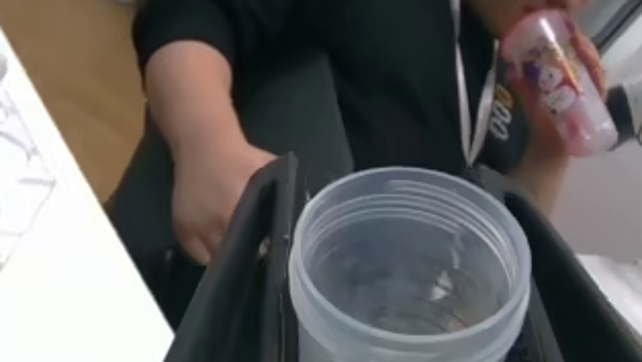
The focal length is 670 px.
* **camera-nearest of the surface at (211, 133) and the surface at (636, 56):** The surface at (211, 133).
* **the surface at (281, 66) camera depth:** 0.78 m.
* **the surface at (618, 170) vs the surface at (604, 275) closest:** The surface at (604, 275).
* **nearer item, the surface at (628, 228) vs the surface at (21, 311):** The surface at (21, 311).
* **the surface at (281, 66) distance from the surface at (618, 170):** 2.46 m.
